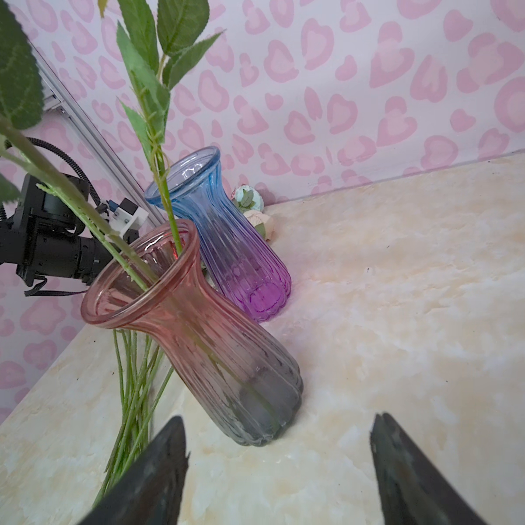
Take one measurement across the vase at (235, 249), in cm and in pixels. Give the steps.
Physical size ≈ 23.3 cm
Edge pixels: (183, 158), (273, 315)
Size in the image = √((273 − 183)² + (315 − 158)²) = 181 px
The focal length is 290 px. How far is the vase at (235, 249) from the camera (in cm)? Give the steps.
Distance from the camera = focal length × physical size ÷ size in the image = 290 × 23.3 ÷ 181 = 37.3 cm
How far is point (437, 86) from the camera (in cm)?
45.6
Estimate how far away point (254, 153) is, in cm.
65.5
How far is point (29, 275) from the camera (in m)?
0.36
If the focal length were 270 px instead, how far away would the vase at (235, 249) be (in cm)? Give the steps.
Distance from the camera = focal length × physical size ÷ size in the image = 270 × 23.3 ÷ 181 = 34.8 cm
